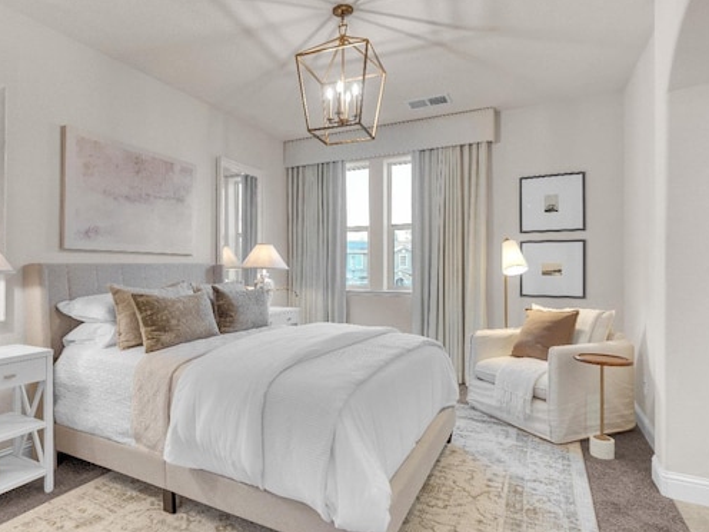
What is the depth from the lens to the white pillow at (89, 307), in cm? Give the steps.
Edge pixels: (56, 307), (114, 305)
Actual size parallel to the image plane ≈ 35.9 cm
Size in pixels = √((114 - 56)² + (307 - 305)²) = 58 px
Focal length ≈ 470 px
Depth = focal length × actual size / size in pixels = 470 × 35.9 / 58 = 290.9 cm
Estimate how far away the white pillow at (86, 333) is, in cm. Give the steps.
Edge pixels: (63, 339), (116, 339)
Actual size parallel to the image plane ≈ 32.6 cm
Size in pixels = 116 - 63 = 53 px
Depth = focal length × actual size / size in pixels = 470 × 32.6 / 53 = 289.1 cm
